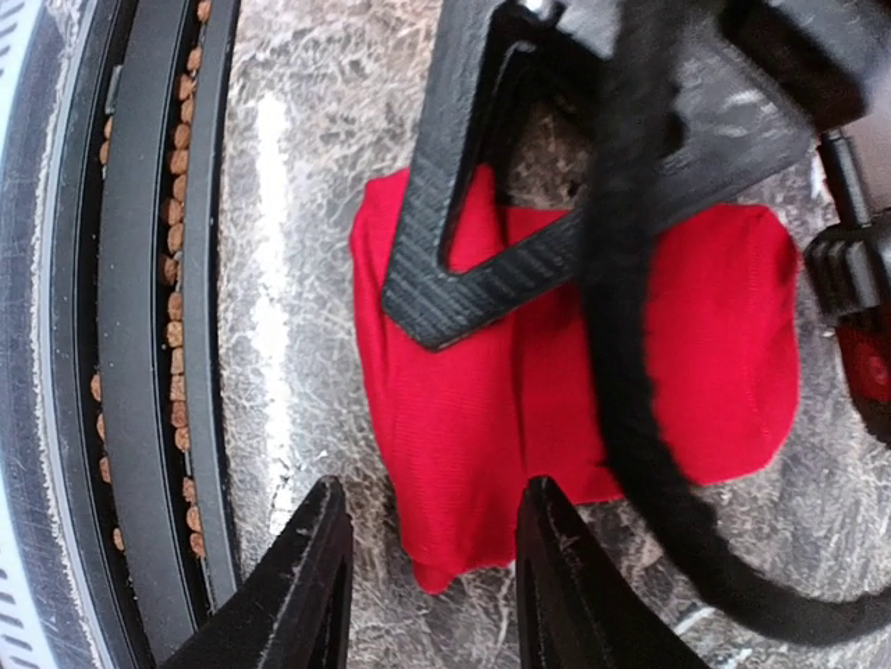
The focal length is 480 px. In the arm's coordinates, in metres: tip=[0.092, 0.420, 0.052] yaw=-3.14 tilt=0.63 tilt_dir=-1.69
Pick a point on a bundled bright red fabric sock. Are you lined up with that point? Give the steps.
Bundled bright red fabric sock: at (478, 417)
Spot straight below the gripper: (433, 489)
Offset right in the image ≈ 0.009 m
Offset up in the image ≈ 0.014 m
Image right, in the arm's axes = (cos(yaw), sin(yaw)) = (cos(-3.14), sin(-3.14)) = (-1.000, -0.002)
Image up, in the arm's axes = (-sin(yaw), cos(yaw)) = (0.002, -1.000)
Move = offset right × image right + offset up × image up = 0.009 × (-1.000, -0.002) + 0.014 × (0.002, -1.000) = (-0.009, -0.014) m
Goal = tip + move = (0.092, 0.420) + (-0.009, -0.014) = (0.083, 0.406) m
Distance to move = √((-0.009)² + (-0.014)²) = 0.017 m
Lined up (within 0.02 m)? 0.017 < 0.02, so yes
